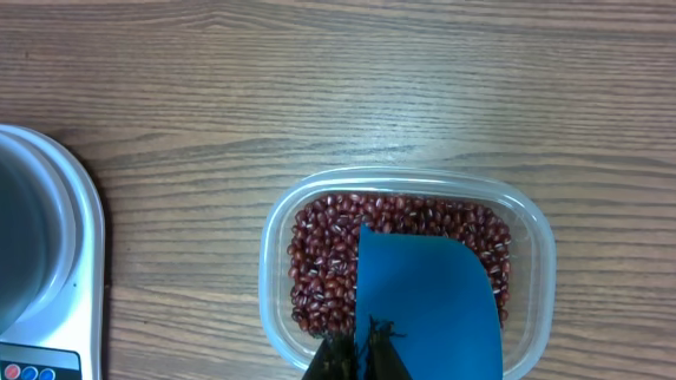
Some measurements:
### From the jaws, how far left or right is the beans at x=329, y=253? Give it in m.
Approximately 0.023 m left.

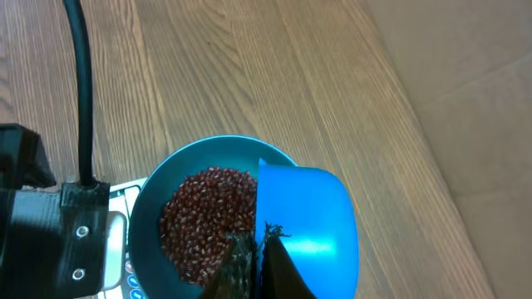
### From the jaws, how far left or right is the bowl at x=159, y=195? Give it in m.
Approximately 0.101 m left.

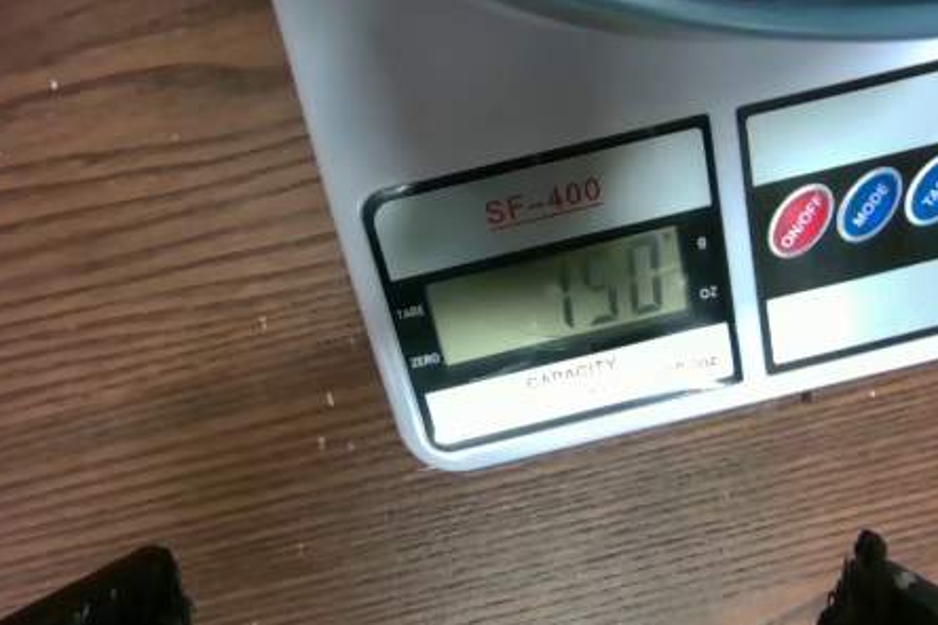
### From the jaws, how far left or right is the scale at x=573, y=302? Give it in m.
Approximately 0.011 m right.

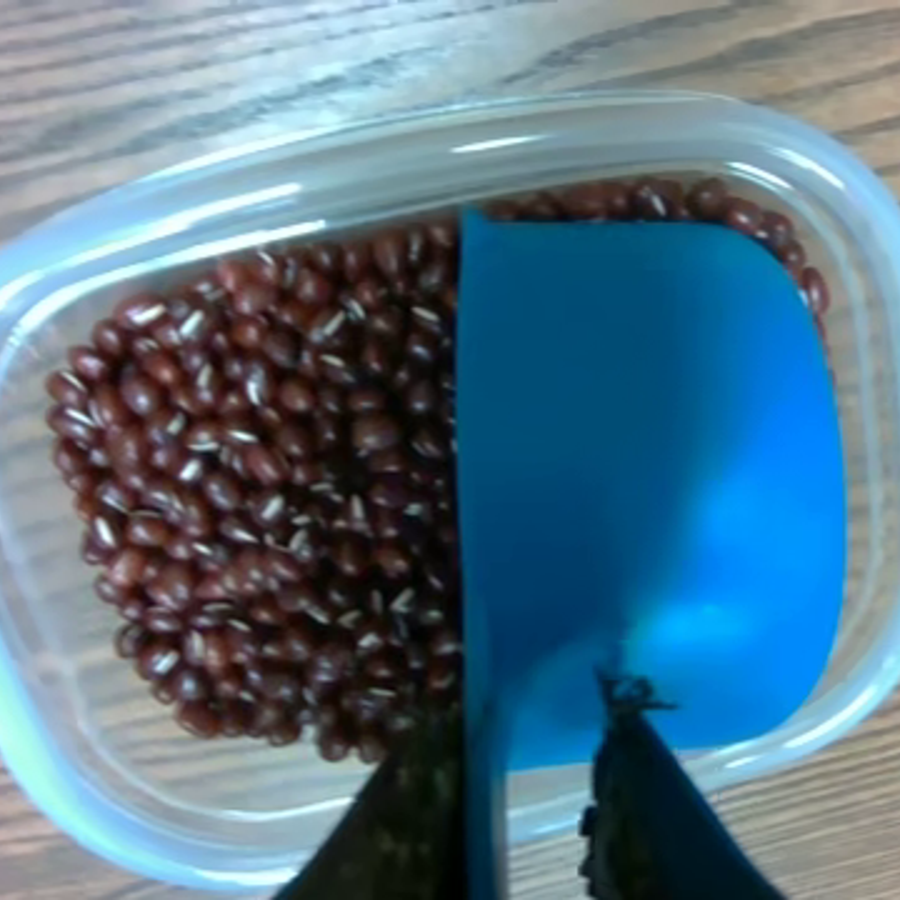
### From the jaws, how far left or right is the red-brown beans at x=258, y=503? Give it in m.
Approximately 0.049 m left.

